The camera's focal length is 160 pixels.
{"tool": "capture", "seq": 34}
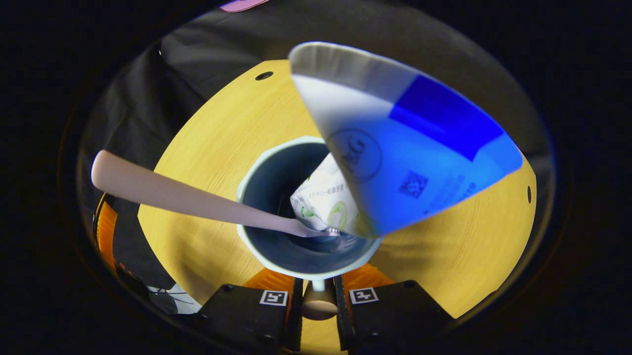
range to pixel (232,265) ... 7 inches
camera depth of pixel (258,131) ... 10 inches
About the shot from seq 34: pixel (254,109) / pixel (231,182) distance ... 7 inches
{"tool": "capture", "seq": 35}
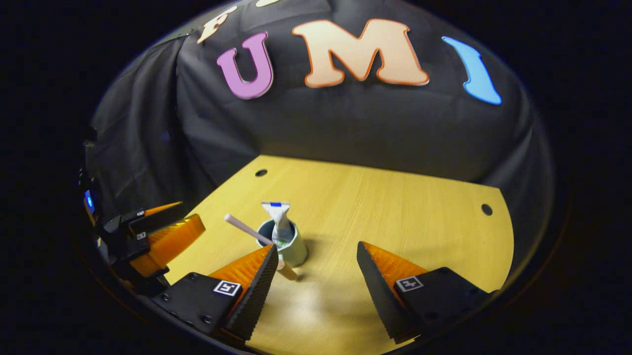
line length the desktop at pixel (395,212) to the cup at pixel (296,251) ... 10 inches
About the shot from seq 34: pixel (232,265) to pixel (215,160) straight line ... 8 inches
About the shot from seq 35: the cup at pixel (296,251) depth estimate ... 10 inches
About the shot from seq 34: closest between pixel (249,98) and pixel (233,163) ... pixel (233,163)
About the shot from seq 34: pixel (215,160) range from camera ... 9 inches
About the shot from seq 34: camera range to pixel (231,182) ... 9 inches
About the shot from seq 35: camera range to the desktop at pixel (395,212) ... 14 inches
